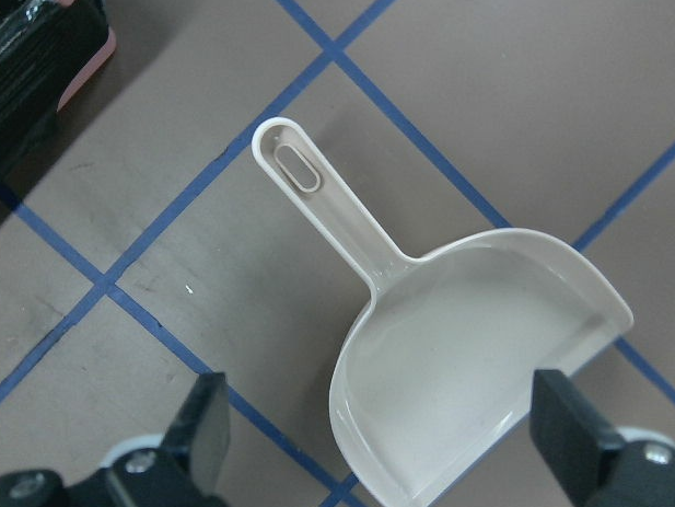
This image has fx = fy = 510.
Is point 254,129 at less than 200 mm from the camera? Yes or no?
no
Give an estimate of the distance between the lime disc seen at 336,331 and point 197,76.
I can't answer that: there isn't a lime disc in the photo.
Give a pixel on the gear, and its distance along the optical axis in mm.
I can't tell, because I don't see any gear.
